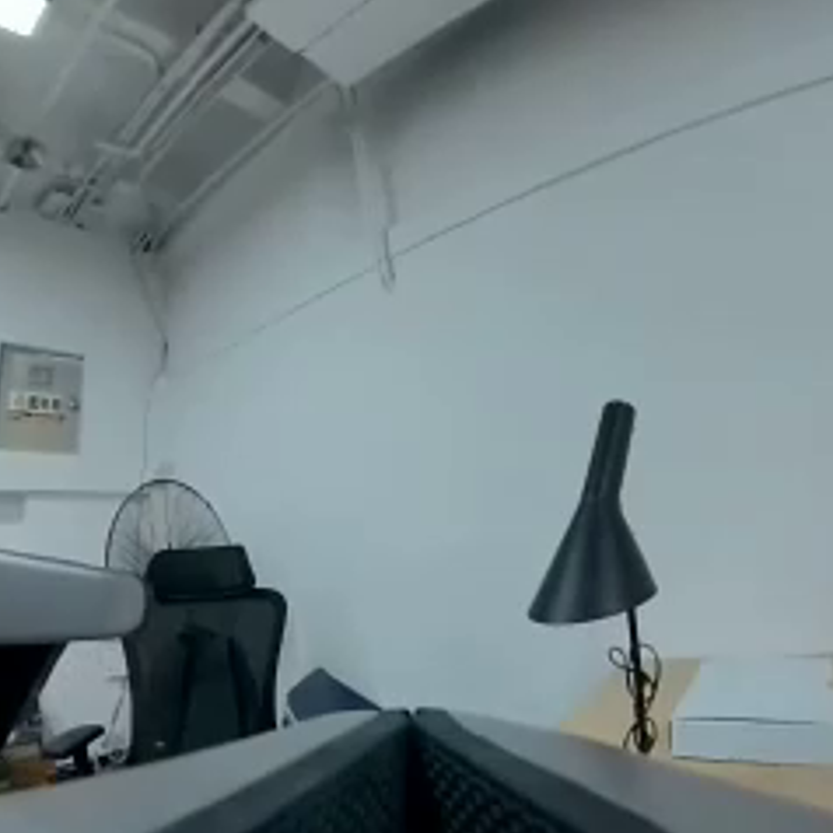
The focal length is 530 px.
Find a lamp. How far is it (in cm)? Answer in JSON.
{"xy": [596, 579], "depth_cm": 52.6}
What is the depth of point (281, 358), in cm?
223.0
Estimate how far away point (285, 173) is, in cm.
232.5
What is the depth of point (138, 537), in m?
2.11
